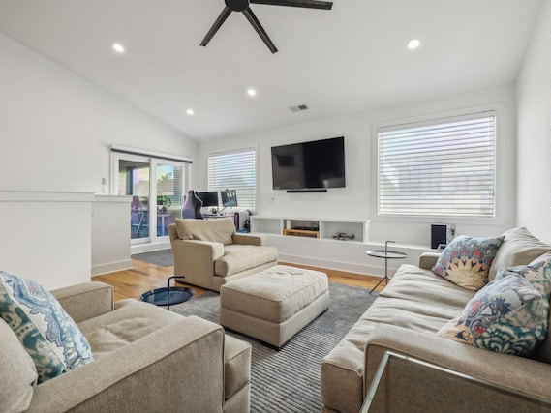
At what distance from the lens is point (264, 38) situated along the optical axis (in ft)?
8.63

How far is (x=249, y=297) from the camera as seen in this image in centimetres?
195

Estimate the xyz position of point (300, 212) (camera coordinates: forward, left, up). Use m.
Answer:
(4.78, -0.43, -0.10)

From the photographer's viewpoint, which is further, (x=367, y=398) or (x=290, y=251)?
(x=290, y=251)

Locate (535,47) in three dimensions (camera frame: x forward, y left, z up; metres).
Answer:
(2.31, -2.16, 1.32)

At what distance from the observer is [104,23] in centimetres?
320

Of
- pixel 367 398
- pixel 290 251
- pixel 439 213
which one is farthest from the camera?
pixel 290 251

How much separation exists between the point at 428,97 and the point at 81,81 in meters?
5.19

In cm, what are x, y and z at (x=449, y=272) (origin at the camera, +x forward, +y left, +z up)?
(203, -127, -48)

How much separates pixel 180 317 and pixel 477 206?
3.63 meters

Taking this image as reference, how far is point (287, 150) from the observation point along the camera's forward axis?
474 centimetres

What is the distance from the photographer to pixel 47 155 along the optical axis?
4.04 metres

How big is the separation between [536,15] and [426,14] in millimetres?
841

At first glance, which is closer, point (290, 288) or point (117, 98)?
point (290, 288)

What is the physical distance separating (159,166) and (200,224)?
288 cm

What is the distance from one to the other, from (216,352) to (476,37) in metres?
3.41

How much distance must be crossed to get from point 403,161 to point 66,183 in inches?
200

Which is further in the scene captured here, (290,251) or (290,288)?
(290,251)

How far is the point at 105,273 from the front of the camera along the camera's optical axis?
12.3ft

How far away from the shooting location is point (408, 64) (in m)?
3.07

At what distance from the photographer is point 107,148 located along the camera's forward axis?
15.5 ft

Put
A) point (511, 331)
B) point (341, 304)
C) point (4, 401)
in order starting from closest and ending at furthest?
point (4, 401), point (511, 331), point (341, 304)

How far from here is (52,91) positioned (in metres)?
4.06
